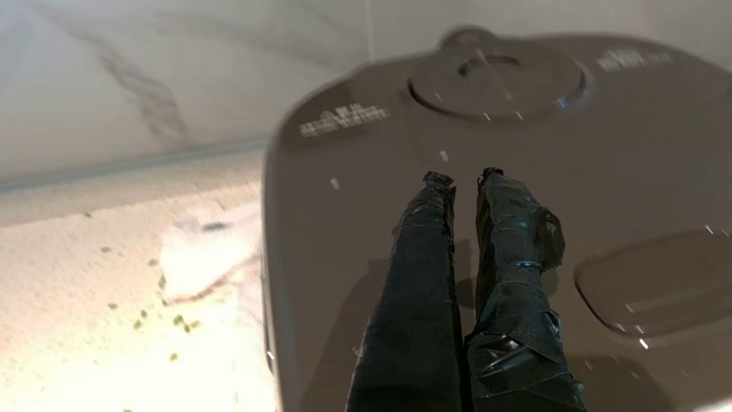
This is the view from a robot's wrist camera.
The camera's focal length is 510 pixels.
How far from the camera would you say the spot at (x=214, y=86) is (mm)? In this image, the depth of the spot at (x=214, y=86) is roughly 516 mm.
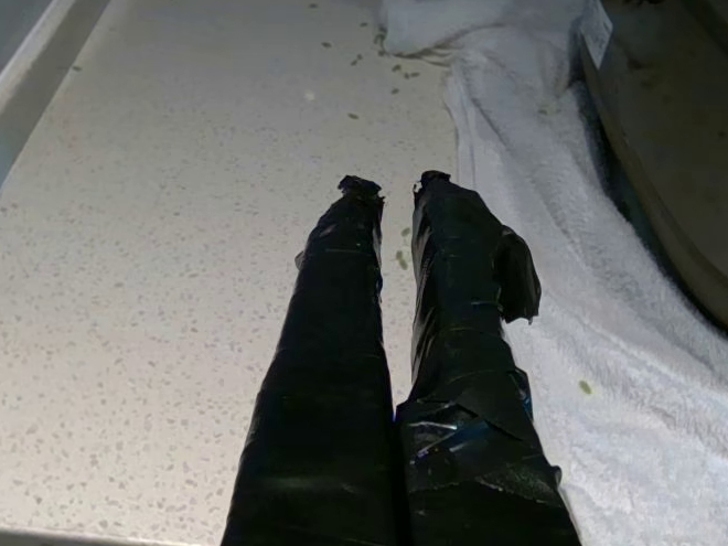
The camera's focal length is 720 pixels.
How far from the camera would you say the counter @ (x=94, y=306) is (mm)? In this image, the depth of the counter @ (x=94, y=306) is roughly 401 mm.
